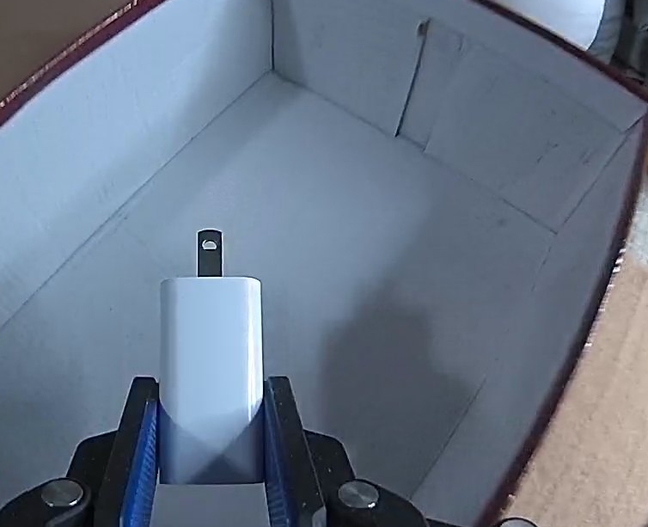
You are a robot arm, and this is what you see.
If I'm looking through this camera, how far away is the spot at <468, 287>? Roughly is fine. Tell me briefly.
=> The depth of the spot at <468, 287> is 10 inches.
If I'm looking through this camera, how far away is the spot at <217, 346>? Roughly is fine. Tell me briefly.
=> The depth of the spot at <217, 346> is 4 inches.
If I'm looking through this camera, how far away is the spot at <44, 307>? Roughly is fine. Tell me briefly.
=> The depth of the spot at <44, 307> is 8 inches.
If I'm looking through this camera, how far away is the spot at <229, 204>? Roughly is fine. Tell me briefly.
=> The depth of the spot at <229, 204> is 10 inches.
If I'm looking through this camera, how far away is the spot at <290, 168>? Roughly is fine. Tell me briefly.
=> The depth of the spot at <290, 168> is 10 inches.
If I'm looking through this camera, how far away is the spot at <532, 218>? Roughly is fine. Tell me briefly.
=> The depth of the spot at <532, 218> is 10 inches.
